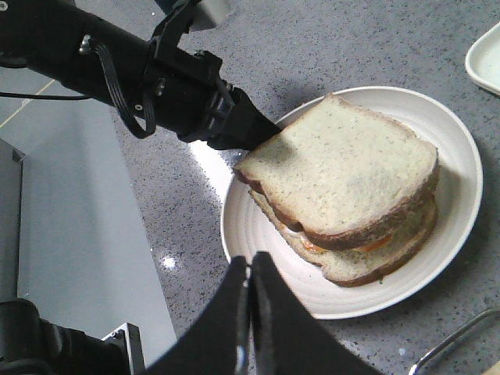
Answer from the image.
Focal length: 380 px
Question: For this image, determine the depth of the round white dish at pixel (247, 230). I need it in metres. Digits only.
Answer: 0.331

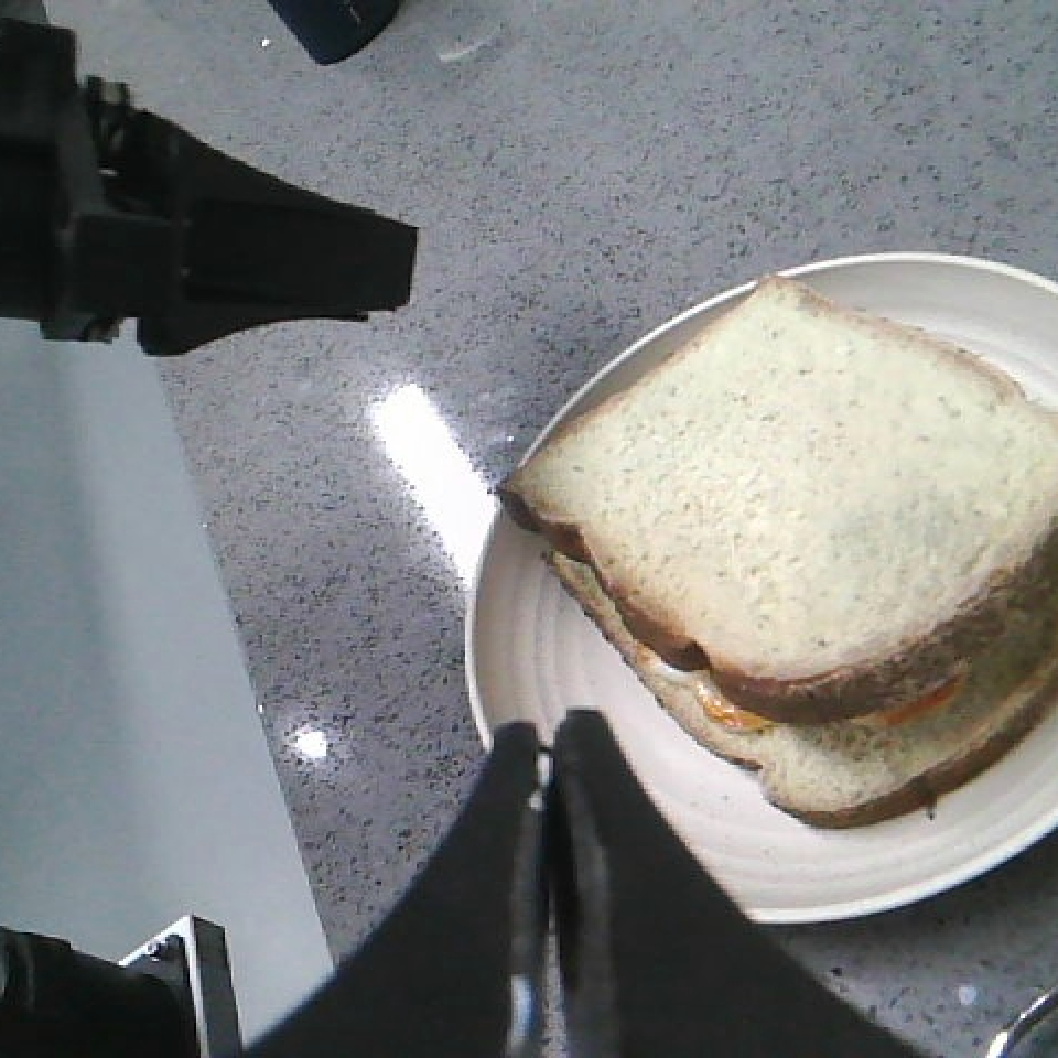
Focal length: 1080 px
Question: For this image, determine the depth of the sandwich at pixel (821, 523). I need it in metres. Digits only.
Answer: 0.257

